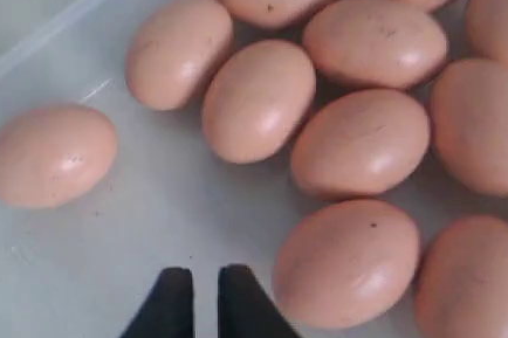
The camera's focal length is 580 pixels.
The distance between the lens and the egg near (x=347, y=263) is 0.200 m.
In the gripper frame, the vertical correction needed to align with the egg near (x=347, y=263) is 0.033 m down.
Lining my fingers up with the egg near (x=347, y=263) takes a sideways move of 0.051 m to the right.
